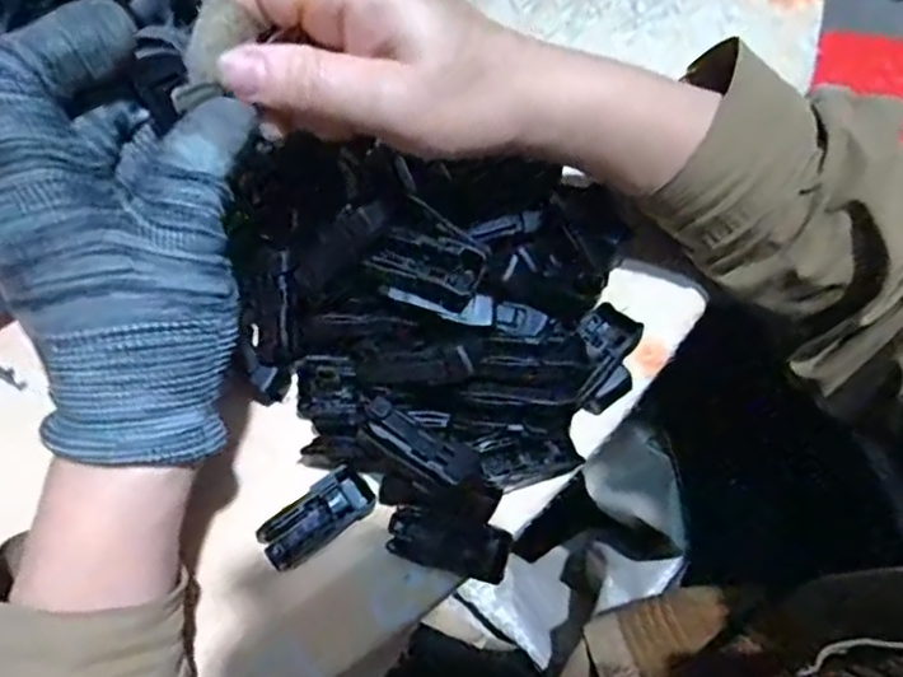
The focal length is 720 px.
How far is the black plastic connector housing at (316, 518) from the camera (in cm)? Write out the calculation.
Edges: (265, 556), (367, 482)
Real size: about 5.0 cm
Apparent size = sqrt((367 - 265)^2 + (556 - 482)^2) = 126 px
Distance from the camera = focal length * real size / apparent size = 720 * 5.0 / 126 = 28.6 cm
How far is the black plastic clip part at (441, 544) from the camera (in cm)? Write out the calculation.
Edges: (388, 524), (507, 560)
Real size: about 4.9 cm
Apparent size = sqrt((507 - 388)^2 + (560 - 524)^2) = 124 px
Distance from the camera = focal length * real size / apparent size = 720 * 4.9 / 124 = 28.5 cm
